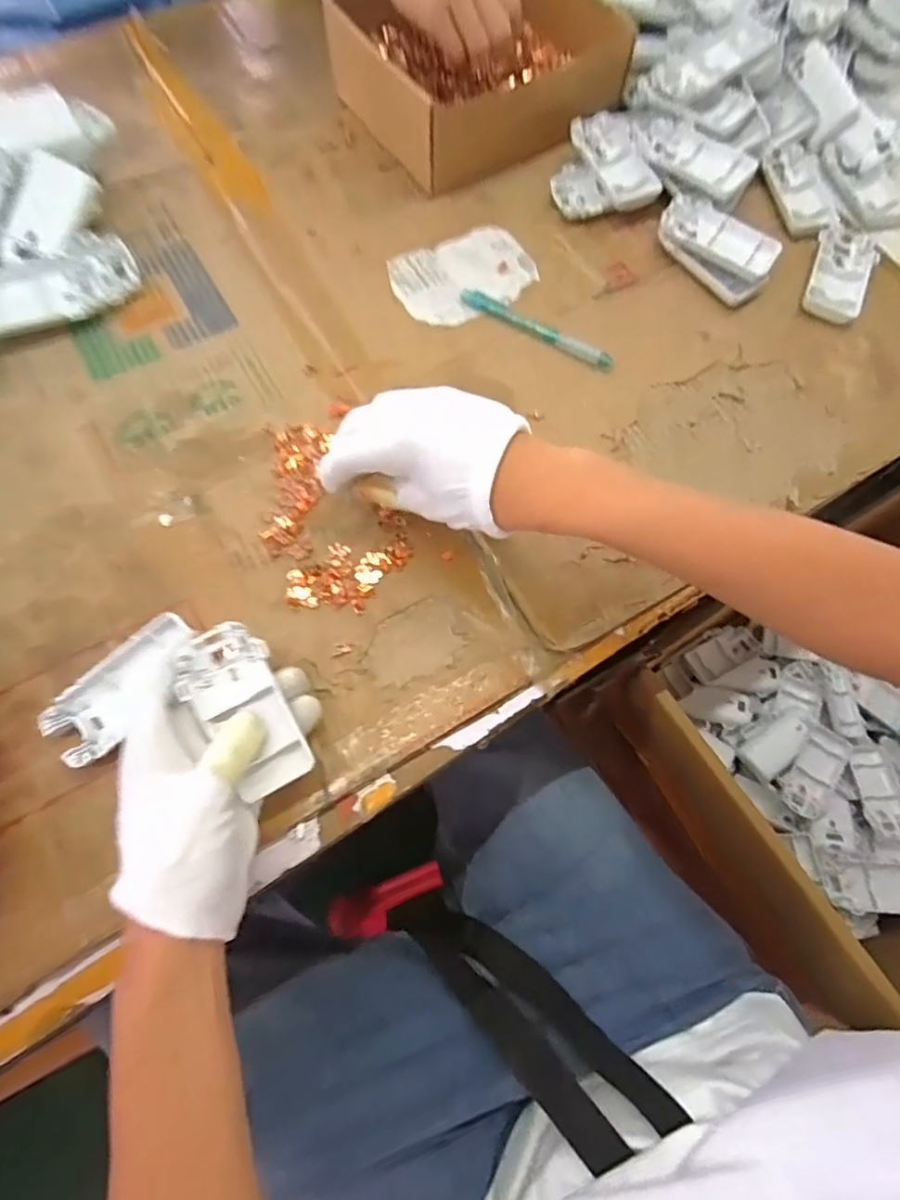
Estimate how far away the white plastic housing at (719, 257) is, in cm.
48.1
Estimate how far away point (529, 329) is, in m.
0.453
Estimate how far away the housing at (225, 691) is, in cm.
32.6
